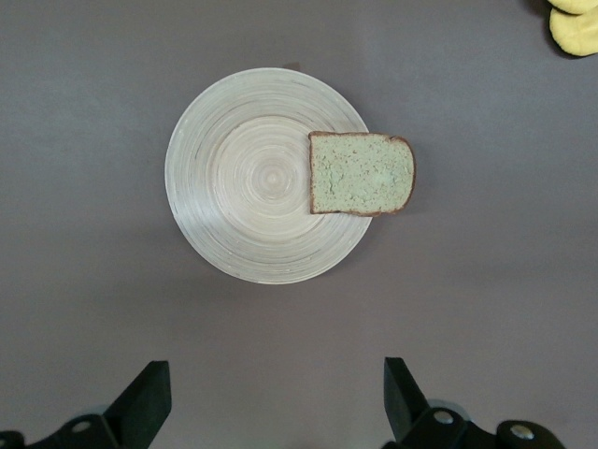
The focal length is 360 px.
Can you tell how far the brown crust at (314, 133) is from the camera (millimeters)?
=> 499 millimeters
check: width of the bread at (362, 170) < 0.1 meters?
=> No
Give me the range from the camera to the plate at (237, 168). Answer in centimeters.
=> 53.6 centimeters
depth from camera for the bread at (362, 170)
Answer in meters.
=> 0.483 meters
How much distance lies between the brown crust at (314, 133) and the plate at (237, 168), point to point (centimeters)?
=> 12.6 centimeters
